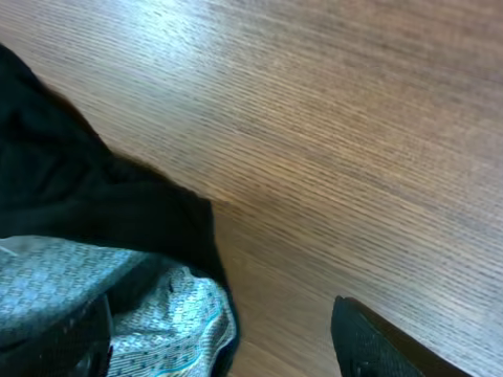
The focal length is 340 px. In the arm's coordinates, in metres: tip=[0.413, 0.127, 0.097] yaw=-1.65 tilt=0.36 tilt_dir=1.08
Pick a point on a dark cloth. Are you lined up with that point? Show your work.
Dark cloth: pixel (9, 171)
Going straight down, the gripper lands at: (292, 198)
Error right in the picture ≈ -0.157 m
Error up in the picture ≈ 0.013 m
Picture right, in the arm's axes = (cos(yaw), sin(yaw)) = (cos(-1.65), sin(-1.65)) = (-0.079, -0.997)
Picture up, in the arm's axes = (-sin(yaw), cos(yaw)) = (0.997, -0.079)
Move = error right * picture right + error up * picture up = -0.157 * (-0.079, -0.997) + 0.013 * (0.997, -0.079) = (0.025, 0.156) m
Goal = tip + move = (0.413, 0.127) + (0.025, 0.156) = (0.438, 0.283) m
Length of the move = sqrt(0.025^2 + 0.156^2) = 0.158 m
Lined up (within 0.02 m)? 0.158 >= 0.02, so no
